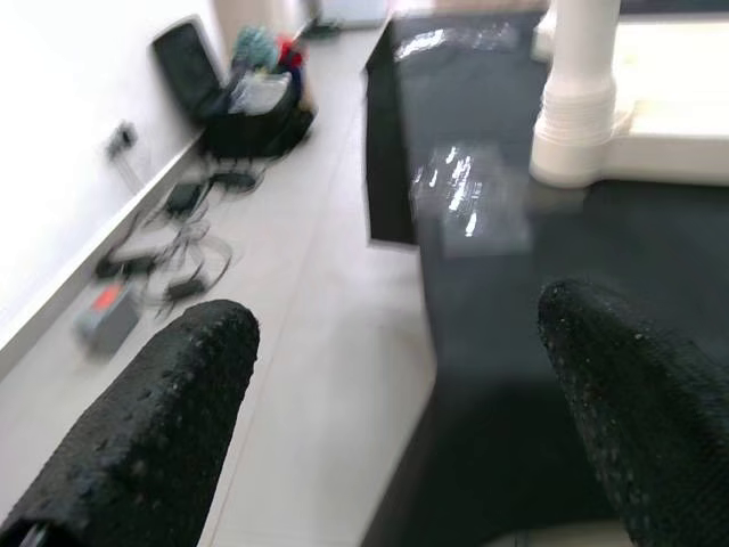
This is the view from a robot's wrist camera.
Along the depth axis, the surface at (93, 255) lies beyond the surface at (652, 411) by 125.9 centimetres.
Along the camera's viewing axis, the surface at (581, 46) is 31.9 centimetres out.
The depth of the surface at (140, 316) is 118.9 centimetres.
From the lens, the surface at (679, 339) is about 6.9 centimetres away.
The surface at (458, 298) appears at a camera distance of 29.1 centimetres.
